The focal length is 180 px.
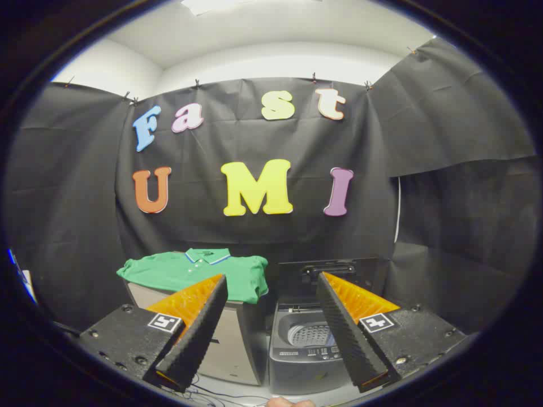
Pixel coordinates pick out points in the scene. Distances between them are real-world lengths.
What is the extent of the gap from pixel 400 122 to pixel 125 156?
1.688m

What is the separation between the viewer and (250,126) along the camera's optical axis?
0.927 metres

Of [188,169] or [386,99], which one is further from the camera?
[188,169]

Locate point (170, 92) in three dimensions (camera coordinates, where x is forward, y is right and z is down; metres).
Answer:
(0.928, -0.752, -0.944)

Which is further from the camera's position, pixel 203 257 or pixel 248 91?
pixel 248 91

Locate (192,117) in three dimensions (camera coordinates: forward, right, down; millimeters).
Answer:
(940, -497, -620)

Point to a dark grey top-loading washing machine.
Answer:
(304, 362)

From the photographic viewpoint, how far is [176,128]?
0.945 m

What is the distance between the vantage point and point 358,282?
54.8 cm

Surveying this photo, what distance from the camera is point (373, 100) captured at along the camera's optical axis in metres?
0.769

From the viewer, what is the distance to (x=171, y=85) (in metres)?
0.928

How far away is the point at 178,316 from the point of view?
0.072m

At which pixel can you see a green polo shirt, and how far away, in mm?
[191, 272], 450 mm

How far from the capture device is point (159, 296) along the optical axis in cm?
32.1

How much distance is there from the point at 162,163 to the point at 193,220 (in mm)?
460

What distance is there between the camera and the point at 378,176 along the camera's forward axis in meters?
0.859

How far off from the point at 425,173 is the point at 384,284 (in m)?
0.794

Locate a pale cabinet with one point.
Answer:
(233, 350)

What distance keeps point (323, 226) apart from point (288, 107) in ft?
2.639
